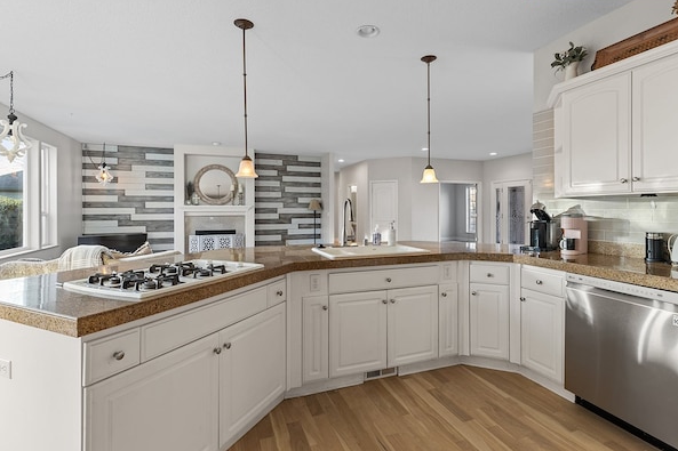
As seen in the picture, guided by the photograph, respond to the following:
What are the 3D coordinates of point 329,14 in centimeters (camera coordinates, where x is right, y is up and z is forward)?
(-6, 137, 232)

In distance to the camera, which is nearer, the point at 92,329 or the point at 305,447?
the point at 92,329

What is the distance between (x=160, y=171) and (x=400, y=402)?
6.30 m

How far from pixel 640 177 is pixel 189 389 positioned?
2.61m

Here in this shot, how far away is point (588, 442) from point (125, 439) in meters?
2.16

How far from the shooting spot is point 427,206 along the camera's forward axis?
27.9 feet

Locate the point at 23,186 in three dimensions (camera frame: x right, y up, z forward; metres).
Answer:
(-4.26, 0.53, 4.88)

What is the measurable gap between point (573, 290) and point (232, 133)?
515cm

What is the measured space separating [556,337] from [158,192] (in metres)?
6.77

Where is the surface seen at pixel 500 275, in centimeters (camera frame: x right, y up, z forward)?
(120, -37, 270)

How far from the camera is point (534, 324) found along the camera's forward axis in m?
2.50

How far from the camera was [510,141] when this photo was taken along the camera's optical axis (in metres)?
6.52

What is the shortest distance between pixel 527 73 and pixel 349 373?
122 inches

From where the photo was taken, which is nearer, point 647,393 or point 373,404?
point 647,393

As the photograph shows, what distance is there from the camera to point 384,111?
15.2ft

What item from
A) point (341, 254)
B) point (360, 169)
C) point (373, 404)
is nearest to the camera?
point (373, 404)

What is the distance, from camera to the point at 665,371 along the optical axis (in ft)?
5.71

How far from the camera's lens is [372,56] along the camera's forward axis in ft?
9.73

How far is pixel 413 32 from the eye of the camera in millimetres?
2561

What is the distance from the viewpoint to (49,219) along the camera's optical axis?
17.9 feet

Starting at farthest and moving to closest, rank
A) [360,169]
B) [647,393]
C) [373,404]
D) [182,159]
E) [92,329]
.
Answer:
[360,169] → [182,159] → [373,404] → [647,393] → [92,329]

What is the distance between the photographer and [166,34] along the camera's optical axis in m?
2.59

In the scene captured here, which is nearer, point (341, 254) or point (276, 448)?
point (276, 448)
